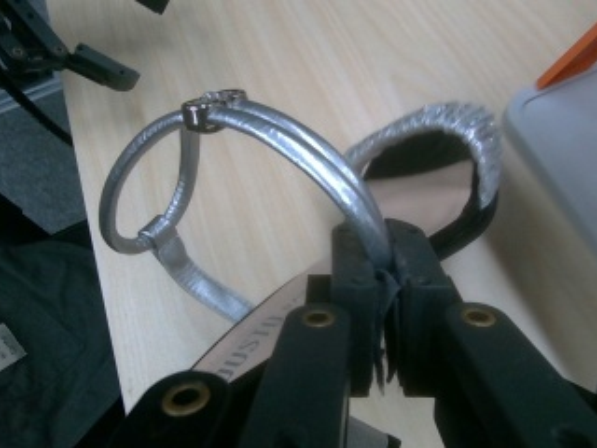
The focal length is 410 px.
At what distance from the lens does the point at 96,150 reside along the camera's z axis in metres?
0.320

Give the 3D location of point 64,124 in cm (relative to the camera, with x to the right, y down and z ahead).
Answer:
(-64.5, -27.7, 117.8)

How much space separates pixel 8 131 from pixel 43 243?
3.368 ft

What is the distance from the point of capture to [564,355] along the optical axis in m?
0.211

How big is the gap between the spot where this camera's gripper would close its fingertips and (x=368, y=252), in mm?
20

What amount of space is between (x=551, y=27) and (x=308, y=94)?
0.190 metres

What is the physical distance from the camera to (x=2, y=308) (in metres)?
0.367

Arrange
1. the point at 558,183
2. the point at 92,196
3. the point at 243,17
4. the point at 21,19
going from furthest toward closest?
the point at 243,17 > the point at 92,196 > the point at 21,19 > the point at 558,183

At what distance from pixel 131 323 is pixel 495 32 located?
1.081 ft

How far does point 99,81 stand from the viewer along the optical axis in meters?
0.289

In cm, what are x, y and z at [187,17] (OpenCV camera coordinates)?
(-9.4, -17.6, 35.4)

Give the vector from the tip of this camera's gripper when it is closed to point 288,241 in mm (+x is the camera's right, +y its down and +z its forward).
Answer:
(-25, 3, 154)

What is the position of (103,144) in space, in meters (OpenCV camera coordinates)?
(-0.147, -0.060, 0.321)

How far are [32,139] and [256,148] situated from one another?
116.8 cm

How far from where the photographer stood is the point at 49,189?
1.138 metres

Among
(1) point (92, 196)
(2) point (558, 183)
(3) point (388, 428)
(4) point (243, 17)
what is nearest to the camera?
(3) point (388, 428)

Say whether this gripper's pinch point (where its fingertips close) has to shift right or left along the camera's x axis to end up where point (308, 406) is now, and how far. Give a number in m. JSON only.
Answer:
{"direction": "left", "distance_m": 0.018}

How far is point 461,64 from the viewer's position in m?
0.289

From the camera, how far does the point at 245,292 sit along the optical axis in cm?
25.8

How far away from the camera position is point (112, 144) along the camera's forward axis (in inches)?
12.59

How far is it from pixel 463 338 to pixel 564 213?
22.3 cm

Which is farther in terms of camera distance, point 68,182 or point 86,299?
point 68,182

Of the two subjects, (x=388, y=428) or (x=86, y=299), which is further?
(x=86, y=299)

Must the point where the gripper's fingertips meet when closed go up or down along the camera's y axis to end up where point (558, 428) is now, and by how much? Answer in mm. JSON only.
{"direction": "down", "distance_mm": 16}

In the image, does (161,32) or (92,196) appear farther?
(161,32)

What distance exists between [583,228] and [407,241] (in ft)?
0.651

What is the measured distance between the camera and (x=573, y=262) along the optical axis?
0.227 metres
